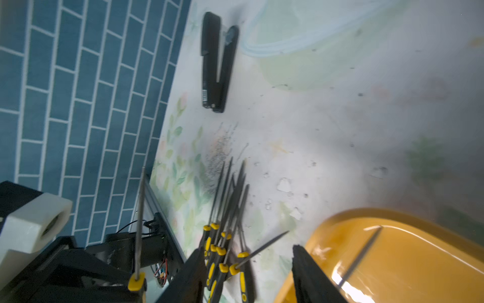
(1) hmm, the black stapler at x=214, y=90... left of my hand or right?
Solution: Left
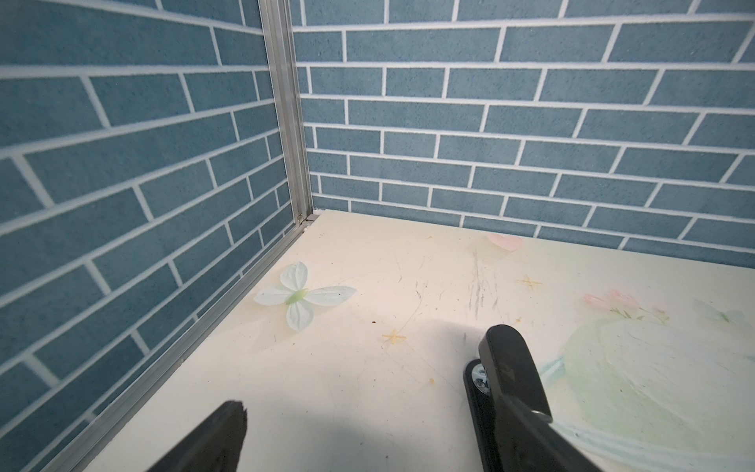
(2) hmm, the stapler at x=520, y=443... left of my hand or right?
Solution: Right
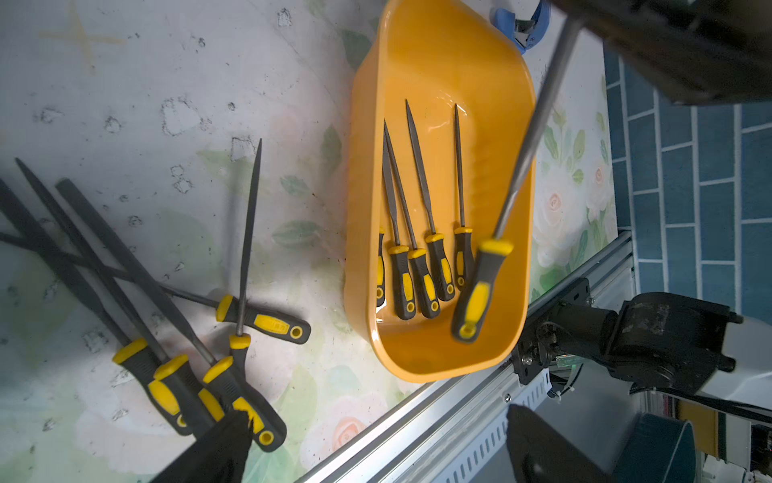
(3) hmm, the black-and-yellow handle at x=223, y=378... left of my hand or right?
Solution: Left
